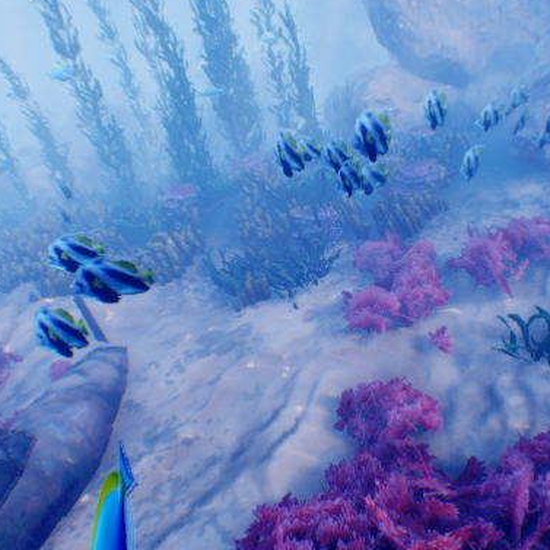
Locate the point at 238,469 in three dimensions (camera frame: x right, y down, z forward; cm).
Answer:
(-39, 229, 566)

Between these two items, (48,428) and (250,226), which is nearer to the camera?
(48,428)

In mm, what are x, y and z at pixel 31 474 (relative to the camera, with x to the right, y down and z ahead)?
(-2592, 2175, 5566)

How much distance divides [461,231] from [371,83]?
7853 mm

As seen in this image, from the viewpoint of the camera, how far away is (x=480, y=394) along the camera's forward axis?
18.6ft

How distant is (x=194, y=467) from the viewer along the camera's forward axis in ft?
19.3

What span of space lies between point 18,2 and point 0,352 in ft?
153

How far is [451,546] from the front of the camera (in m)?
3.54

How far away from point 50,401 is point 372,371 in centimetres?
441

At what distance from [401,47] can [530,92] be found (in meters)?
5.09

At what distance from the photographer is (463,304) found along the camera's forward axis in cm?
731

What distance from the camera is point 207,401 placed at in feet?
23.2

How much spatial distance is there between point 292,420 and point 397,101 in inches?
472

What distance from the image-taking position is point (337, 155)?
17.9ft

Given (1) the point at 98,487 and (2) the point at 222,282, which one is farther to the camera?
(2) the point at 222,282

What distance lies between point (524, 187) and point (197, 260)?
25.5ft

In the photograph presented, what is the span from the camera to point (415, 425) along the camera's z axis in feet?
18.2

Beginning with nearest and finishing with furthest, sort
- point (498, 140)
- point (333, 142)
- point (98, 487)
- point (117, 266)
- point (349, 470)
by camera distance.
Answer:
point (117, 266) → point (349, 470) → point (333, 142) → point (98, 487) → point (498, 140)

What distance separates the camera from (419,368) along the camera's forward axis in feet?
21.1

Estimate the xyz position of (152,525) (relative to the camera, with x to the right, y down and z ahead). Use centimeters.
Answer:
(-122, 259, 509)

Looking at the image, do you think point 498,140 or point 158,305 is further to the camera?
point 498,140

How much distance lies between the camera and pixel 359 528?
3.78m

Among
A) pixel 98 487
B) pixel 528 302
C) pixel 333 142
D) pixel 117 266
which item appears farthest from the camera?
pixel 528 302
